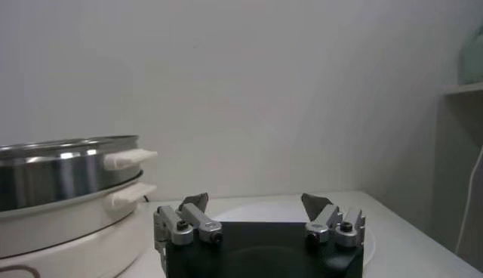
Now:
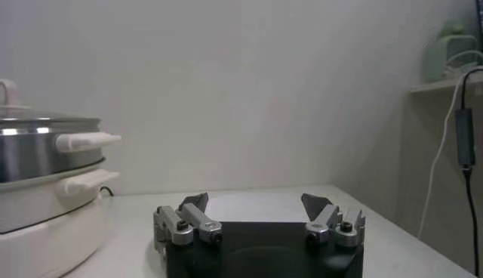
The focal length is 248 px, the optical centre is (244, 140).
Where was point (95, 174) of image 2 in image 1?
[136, 187]
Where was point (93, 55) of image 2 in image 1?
[128, 71]
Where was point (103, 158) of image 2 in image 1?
[141, 171]
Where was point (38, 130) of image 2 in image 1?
[88, 152]
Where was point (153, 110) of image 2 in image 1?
[183, 121]
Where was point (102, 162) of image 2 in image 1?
[141, 176]
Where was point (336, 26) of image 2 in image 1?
[363, 30]
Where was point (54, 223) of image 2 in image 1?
[103, 234]
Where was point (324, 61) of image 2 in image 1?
[351, 67]
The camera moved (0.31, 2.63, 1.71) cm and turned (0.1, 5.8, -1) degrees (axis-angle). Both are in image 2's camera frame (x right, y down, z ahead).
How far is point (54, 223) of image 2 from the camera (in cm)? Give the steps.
Match in image 1: (103, 234)
Lens distortion: small
With the camera's turn undone = (103, 234) rotated by (-0.1, -5.8, 1) degrees = (66, 238)
Disparity in y = 238 - 223 = 15 px
Pixels from centre = 238 - 140 = 98 px
Depth = (focal length × move down - pixels from centre × move ahead) / disparity = (248 × 2.63 - 98 × 1.71) / 15 = (652.24 - 167.58) / 15 = 484.66 / 15 = 32.3 cm
